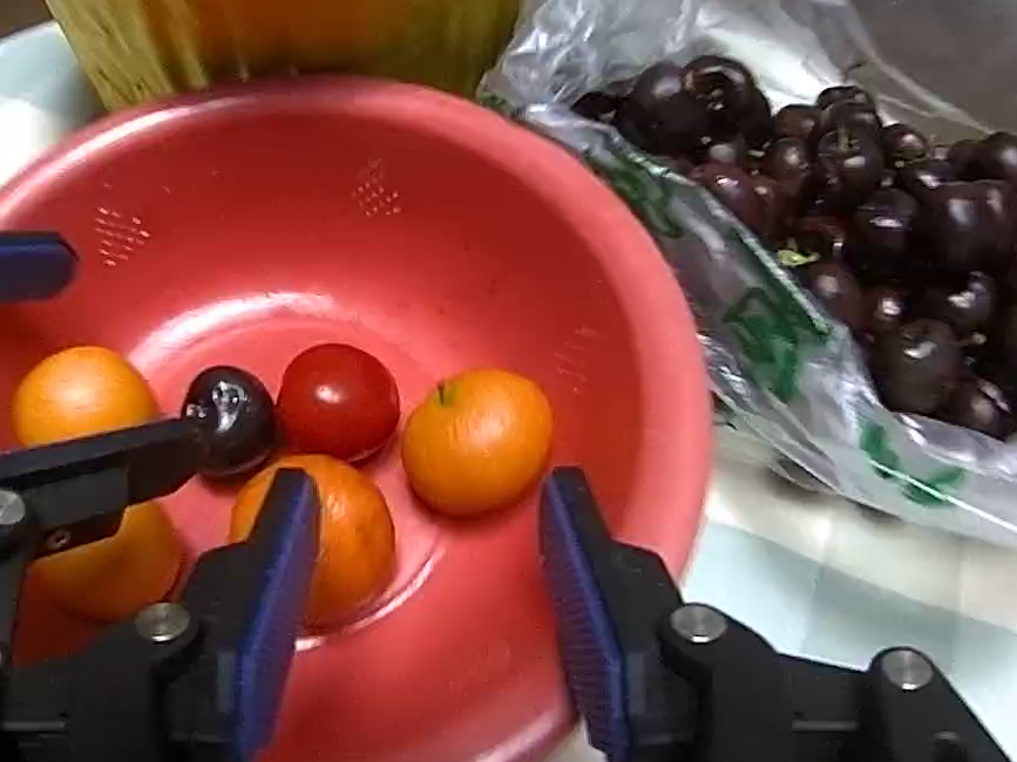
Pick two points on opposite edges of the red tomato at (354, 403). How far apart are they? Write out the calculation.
True size ≈ 3.2 cm
Opposite edges: (277, 391), (400, 411)
Size in pixels = sqrt((400 - 277)^2 + (411 - 391)^2) = 125 px
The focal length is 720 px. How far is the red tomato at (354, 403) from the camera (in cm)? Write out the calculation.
Distance = focal length * true size / size in pixels = 720 * 3.2 / 125 = 18.4 cm
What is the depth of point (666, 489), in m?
0.128
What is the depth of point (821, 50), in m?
0.231
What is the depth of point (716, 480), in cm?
18.8
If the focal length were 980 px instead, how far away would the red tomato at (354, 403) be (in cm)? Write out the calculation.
Distance = focal length * true size / size in pixels = 980 * 3.2 / 125 = 25.1 cm
